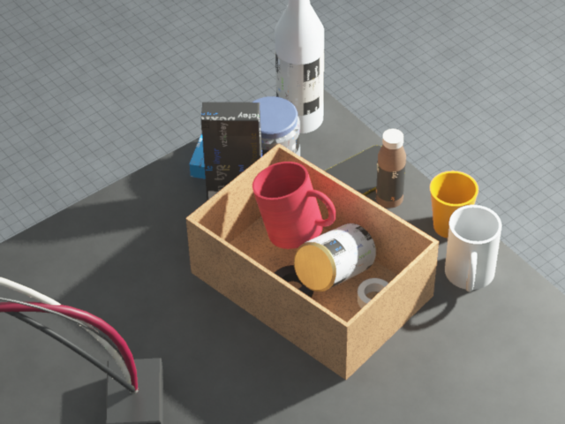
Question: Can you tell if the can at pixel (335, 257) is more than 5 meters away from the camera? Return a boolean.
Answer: false

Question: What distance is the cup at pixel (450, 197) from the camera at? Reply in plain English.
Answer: The distance from the camera to the cup at pixel (450, 197) is 2.18 meters.

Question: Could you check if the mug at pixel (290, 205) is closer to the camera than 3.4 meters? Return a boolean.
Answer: true

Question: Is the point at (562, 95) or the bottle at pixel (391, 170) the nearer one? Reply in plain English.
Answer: Between the point at (562, 95) and the bottle at pixel (391, 170), the lens is nearest to the bottle at pixel (391, 170).

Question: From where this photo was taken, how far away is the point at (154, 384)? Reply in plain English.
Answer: The distance between the lens and the point at (154, 384) is 1.95 meters.

